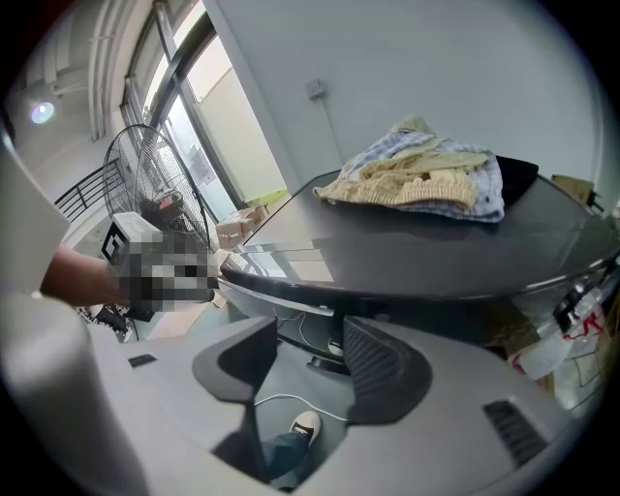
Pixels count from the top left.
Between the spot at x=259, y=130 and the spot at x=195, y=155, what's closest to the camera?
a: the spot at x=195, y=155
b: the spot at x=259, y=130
b
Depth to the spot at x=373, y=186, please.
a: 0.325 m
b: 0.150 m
b
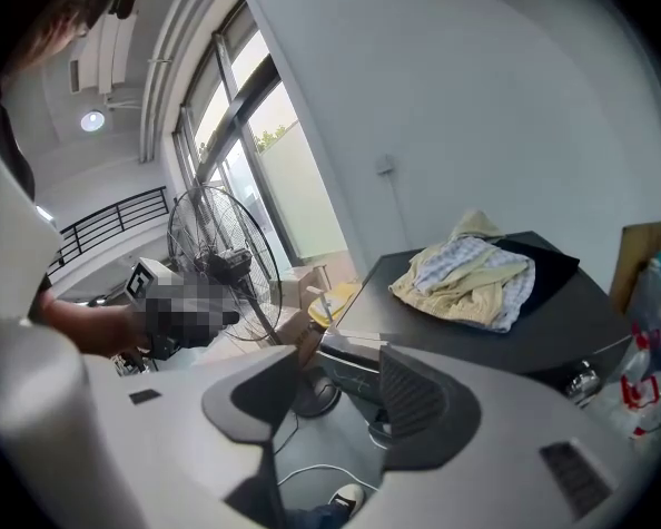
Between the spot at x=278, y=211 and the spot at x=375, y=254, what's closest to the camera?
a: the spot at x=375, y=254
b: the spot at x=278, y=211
a
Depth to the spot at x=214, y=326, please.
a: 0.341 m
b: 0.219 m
b
